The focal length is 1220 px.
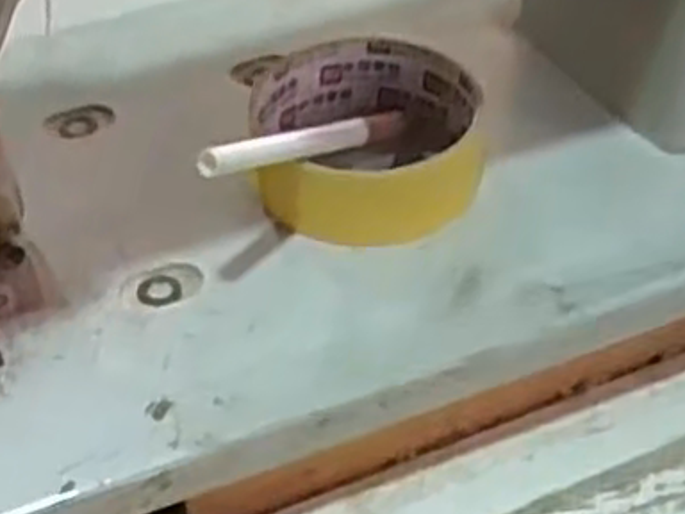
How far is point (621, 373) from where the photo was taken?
435 mm

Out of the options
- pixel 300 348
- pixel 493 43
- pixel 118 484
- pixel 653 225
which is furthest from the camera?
pixel 493 43

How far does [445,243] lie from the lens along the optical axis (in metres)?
0.405

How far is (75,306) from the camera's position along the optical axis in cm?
38.6

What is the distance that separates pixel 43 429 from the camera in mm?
349

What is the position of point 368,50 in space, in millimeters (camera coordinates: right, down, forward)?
(9, -75, 446)

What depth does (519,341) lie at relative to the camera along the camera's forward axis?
37.2cm

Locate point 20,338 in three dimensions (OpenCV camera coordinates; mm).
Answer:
(-100, 25, 375)

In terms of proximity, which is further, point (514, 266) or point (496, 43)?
point (496, 43)

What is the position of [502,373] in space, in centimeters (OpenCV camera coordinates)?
(4.8, 3.5, 37.0)

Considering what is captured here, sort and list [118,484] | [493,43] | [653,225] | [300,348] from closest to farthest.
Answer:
1. [118,484]
2. [300,348]
3. [653,225]
4. [493,43]

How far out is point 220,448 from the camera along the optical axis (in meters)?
0.345

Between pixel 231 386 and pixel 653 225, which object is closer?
pixel 231 386

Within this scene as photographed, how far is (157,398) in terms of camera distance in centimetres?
35.6

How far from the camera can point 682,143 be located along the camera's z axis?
1.427 feet

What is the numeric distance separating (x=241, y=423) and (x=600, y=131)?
0.605 ft

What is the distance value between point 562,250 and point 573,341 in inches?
1.49

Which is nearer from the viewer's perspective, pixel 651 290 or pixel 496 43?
pixel 651 290

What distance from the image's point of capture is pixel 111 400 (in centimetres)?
35.5

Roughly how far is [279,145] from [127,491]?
114 millimetres

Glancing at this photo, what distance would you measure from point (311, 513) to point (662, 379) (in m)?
0.136

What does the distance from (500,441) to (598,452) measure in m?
0.032

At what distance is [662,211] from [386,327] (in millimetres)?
108
